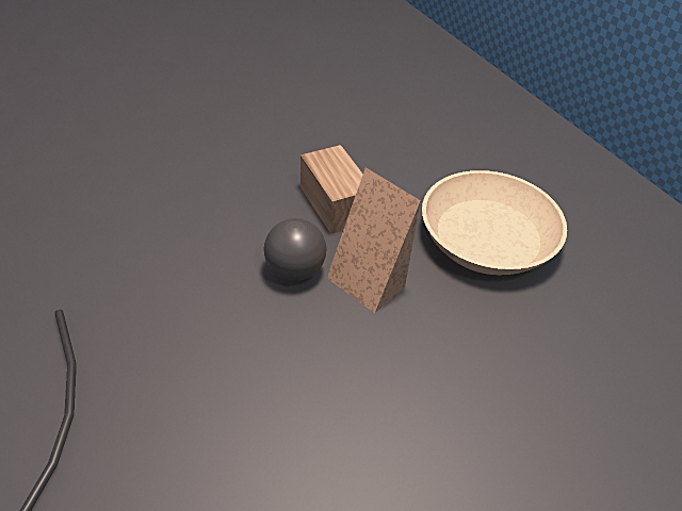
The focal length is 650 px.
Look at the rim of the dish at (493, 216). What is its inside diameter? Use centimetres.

9.3 cm.

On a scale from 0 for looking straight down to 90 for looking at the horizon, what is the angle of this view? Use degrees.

44 degrees.

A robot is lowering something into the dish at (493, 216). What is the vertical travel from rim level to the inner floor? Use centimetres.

1.7 cm.

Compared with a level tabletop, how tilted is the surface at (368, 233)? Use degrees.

68 degrees.

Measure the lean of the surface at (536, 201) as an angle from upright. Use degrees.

29 degrees.

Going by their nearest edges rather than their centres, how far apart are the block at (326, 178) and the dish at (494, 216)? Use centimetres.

3.4 cm.

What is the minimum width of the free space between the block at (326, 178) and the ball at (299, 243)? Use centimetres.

2.2 cm.

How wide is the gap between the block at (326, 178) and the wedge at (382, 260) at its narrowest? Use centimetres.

2.4 cm.

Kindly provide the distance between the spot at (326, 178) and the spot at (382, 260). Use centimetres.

8.3 cm.

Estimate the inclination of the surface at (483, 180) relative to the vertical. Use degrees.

26 degrees.

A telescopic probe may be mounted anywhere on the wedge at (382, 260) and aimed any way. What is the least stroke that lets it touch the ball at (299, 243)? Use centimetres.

0.5 cm.

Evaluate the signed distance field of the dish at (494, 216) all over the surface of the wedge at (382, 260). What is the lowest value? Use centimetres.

2.9 cm.

